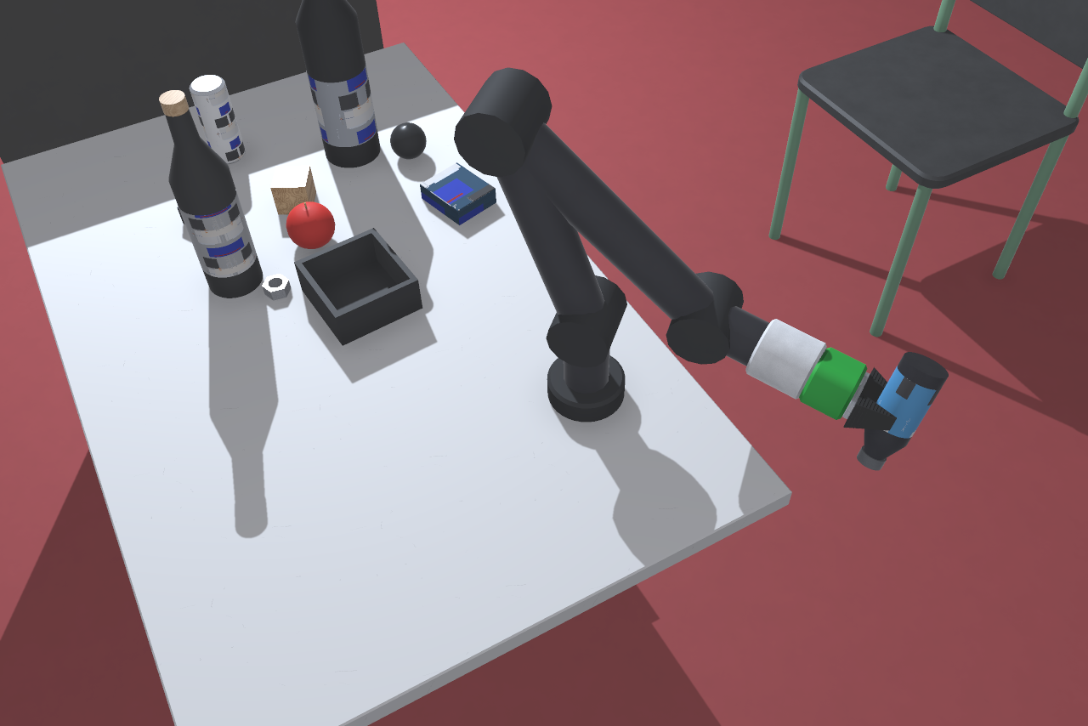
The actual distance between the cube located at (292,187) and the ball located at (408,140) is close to 0.20 meters.
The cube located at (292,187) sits 1.46 meters from the camera.
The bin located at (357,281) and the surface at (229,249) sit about 0.18 meters from each other.
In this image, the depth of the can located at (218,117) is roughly 1.52 meters.
